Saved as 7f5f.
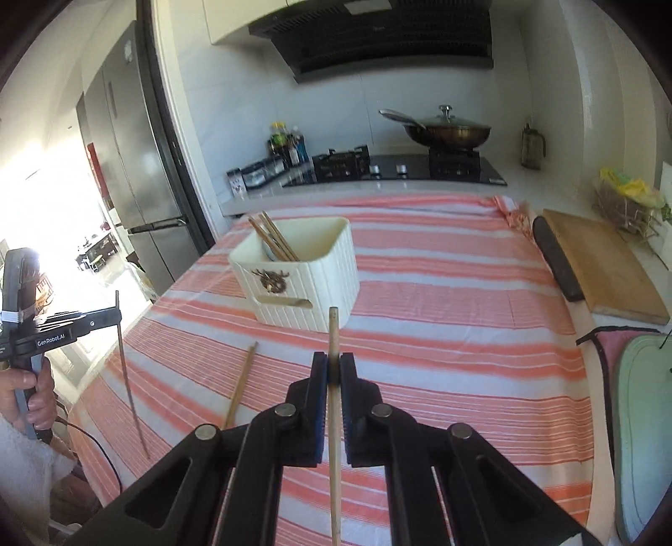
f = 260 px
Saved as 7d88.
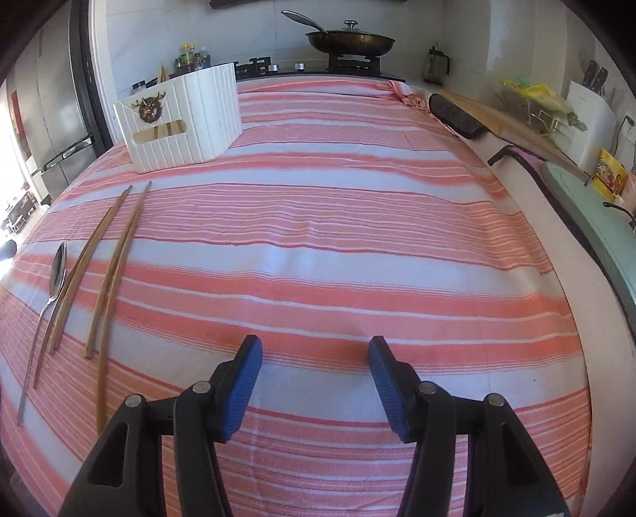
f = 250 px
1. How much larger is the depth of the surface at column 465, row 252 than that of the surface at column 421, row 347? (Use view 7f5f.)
~14 cm.
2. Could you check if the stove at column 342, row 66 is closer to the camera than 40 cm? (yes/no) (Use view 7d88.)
No.
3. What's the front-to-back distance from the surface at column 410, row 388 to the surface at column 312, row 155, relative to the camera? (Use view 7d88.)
~19 cm.
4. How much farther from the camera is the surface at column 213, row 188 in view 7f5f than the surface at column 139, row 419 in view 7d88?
82 cm.
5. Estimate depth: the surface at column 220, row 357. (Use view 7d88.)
~12 cm.
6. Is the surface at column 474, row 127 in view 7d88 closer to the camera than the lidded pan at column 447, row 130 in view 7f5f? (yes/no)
Yes.
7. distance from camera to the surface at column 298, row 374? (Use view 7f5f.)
~33 cm.
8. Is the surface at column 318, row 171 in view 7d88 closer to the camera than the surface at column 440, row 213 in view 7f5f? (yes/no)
Yes.
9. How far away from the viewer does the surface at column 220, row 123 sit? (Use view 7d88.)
~26 cm.
